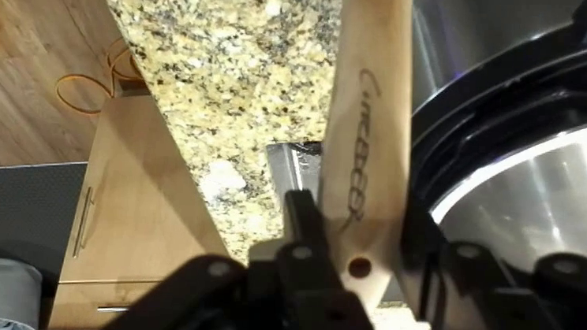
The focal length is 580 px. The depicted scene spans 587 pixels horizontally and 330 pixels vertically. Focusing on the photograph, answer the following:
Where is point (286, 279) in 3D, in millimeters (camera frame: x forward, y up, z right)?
(118, -24, -2)

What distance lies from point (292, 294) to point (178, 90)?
0.463 meters

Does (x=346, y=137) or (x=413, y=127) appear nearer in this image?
(x=346, y=137)

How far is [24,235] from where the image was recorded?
2776 mm

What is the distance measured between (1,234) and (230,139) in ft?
8.533

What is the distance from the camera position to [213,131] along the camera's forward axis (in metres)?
0.603

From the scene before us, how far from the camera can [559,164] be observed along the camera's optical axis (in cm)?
39.1

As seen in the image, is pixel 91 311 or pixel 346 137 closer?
pixel 346 137

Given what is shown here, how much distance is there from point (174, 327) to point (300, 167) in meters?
0.565

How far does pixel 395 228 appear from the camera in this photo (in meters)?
0.153

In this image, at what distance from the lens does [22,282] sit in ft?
10.040

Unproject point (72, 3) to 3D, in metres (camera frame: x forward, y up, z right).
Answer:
(1.575, 0.450, -0.615)

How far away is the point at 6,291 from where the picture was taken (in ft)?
9.736

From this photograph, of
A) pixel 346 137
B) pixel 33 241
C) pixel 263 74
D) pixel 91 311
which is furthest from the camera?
pixel 33 241

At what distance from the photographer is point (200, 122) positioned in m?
0.590

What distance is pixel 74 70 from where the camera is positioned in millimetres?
1803

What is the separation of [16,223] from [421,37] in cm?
277.8

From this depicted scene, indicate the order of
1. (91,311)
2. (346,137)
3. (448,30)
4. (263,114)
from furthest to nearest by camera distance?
1. (91,311)
2. (263,114)
3. (448,30)
4. (346,137)

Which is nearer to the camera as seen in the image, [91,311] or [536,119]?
[536,119]

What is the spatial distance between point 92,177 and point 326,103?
1198 millimetres

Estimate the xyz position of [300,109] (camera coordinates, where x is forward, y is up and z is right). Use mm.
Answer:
(572, 55, 7)

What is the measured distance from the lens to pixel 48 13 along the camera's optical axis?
1.609 metres

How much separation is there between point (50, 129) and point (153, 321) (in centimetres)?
216.0
